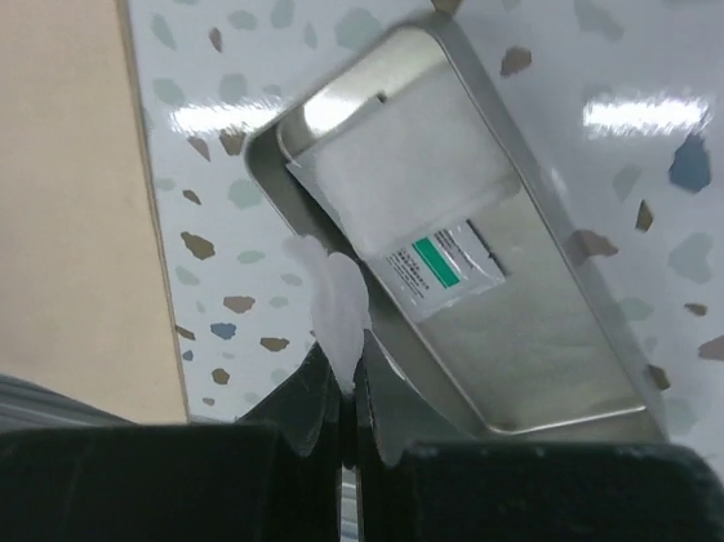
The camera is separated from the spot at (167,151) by 24 cm.
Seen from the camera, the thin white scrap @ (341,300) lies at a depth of 13 cm.
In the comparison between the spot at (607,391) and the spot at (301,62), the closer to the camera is the spot at (301,62).
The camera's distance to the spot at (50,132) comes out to 25 cm.
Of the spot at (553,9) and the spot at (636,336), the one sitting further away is the spot at (636,336).
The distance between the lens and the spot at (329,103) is 20 cm.
